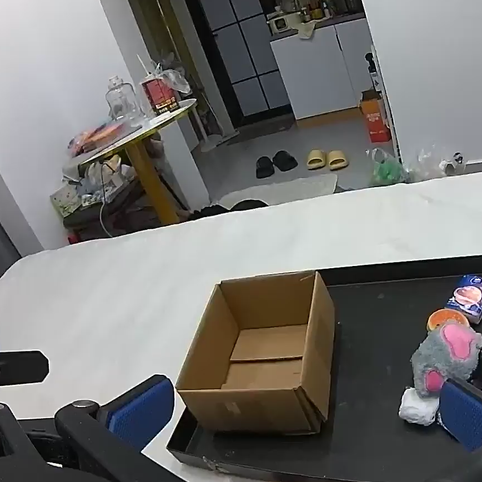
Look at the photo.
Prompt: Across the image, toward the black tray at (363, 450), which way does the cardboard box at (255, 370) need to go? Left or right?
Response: right

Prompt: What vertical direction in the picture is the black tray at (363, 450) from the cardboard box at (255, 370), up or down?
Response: down

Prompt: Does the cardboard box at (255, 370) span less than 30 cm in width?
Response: yes

